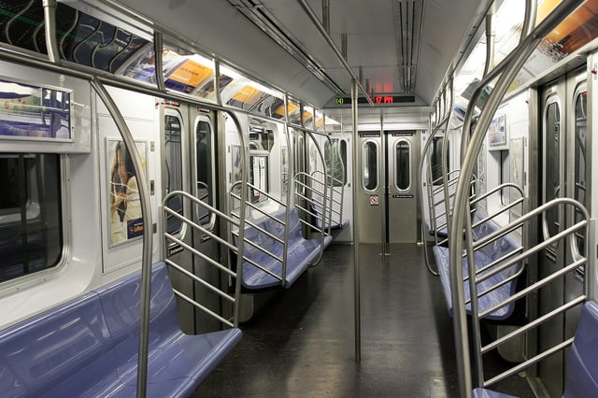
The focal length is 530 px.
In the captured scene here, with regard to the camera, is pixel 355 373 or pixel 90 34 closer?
pixel 90 34

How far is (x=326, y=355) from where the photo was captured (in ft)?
14.9

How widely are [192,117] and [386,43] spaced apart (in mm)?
2016

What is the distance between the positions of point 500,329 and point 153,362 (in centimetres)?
278

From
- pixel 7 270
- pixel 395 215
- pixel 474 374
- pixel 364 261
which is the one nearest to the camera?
pixel 7 270

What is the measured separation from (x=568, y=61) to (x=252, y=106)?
142 inches

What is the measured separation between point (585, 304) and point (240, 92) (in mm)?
3875

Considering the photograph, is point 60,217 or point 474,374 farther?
point 474,374

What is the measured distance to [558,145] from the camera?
3850 mm

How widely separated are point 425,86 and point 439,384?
459cm

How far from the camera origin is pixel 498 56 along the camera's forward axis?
4.34 metres

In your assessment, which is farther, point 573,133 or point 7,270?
point 573,133

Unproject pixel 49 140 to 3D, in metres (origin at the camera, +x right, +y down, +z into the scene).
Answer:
(-1.26, -0.29, 2.70)

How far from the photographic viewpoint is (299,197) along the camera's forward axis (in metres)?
8.84

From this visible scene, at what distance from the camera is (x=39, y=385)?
241cm

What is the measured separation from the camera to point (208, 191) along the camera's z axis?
16.7ft

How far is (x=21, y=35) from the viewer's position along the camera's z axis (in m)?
2.50

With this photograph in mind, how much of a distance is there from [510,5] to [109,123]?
259 centimetres

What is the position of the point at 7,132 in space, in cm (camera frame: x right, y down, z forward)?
(-133, -30, 243)

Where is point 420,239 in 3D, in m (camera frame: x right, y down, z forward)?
(2.32, 0.78, 10.24)

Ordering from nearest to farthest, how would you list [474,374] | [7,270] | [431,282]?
1. [7,270]
2. [474,374]
3. [431,282]

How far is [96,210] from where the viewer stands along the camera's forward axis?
315cm

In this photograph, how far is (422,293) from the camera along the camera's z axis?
654cm
